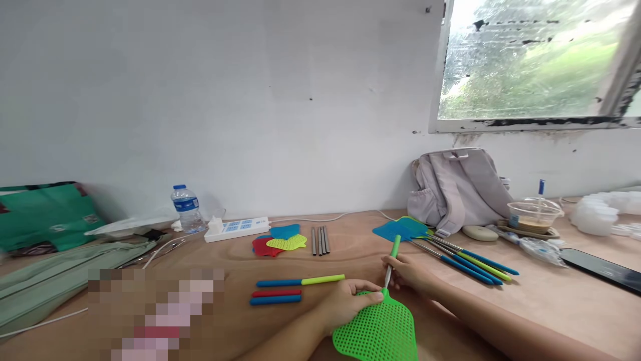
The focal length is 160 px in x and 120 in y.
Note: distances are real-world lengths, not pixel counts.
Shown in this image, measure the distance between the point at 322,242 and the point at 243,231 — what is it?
0.28 meters

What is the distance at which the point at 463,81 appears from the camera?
18.235ft

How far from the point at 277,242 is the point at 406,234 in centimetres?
40.1

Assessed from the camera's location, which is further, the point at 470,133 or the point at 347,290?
the point at 470,133

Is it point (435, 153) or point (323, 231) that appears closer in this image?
point (323, 231)

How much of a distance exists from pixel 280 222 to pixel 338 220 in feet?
0.75

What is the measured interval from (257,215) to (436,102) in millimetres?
964

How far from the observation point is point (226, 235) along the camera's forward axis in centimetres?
53.2

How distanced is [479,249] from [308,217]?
1.781 feet

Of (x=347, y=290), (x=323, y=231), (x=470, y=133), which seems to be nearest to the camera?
(x=347, y=290)

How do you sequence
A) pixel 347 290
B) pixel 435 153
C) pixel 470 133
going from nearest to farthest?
pixel 347 290
pixel 435 153
pixel 470 133

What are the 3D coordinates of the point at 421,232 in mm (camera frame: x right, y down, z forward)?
(305, 209, 503)

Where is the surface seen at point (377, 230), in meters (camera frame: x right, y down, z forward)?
(0.178, 0.216, 0.540)

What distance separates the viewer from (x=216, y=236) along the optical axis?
0.53 meters

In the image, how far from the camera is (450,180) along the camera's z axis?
57.0 cm

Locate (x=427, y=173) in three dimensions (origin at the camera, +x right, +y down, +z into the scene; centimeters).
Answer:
(37.8, -4.1, 59.1)

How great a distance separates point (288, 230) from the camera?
0.57m

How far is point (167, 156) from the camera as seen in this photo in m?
0.62

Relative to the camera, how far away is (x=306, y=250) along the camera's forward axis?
45.3 centimetres

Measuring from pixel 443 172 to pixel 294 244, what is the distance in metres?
0.61

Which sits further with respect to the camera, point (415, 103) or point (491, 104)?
point (491, 104)

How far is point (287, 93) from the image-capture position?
0.56 meters

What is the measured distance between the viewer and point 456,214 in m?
0.49
